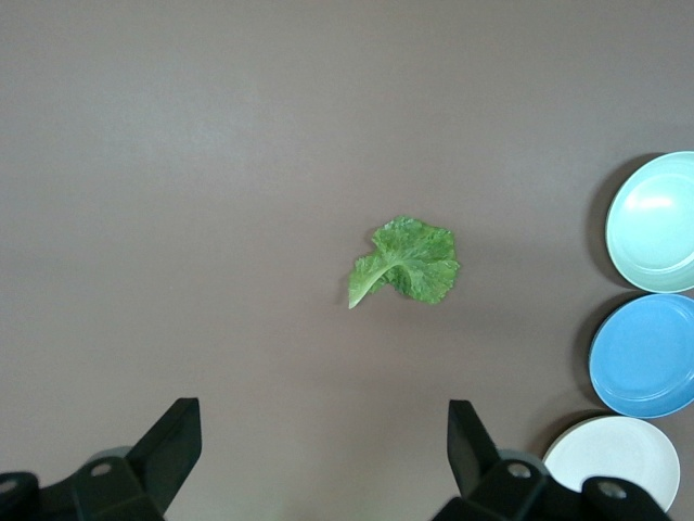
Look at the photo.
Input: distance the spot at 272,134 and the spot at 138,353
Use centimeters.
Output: 37.4 cm
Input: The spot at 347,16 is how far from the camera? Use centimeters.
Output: 54.3 cm
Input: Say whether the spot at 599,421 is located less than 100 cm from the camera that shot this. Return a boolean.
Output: true
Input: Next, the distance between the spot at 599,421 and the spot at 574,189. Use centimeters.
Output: 36.0 cm
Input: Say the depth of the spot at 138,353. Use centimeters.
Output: 61.6 cm
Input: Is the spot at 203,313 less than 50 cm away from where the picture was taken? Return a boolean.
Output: false
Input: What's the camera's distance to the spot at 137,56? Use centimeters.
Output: 54.2 cm
